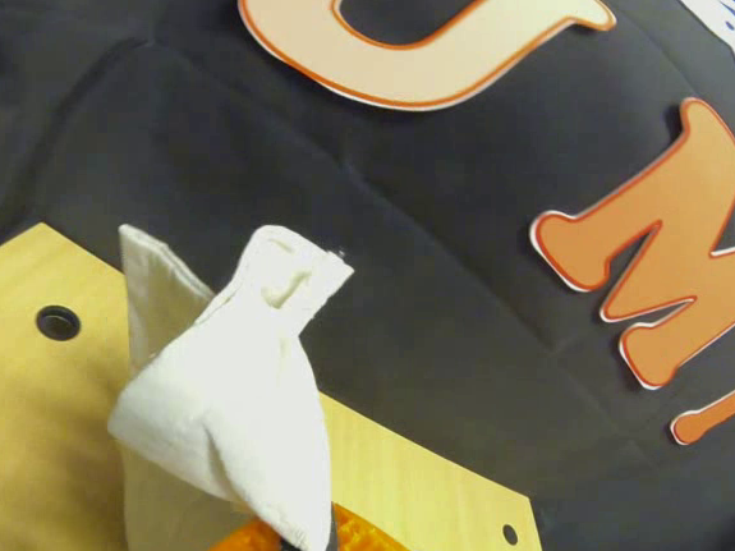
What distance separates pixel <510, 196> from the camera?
0.374 m from the camera.
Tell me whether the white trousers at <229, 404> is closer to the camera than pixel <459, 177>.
Yes.
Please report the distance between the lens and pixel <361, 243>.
It's about 0.431 m away.
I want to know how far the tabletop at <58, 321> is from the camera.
Maybe 0.390 m.
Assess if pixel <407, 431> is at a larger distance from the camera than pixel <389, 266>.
Yes.
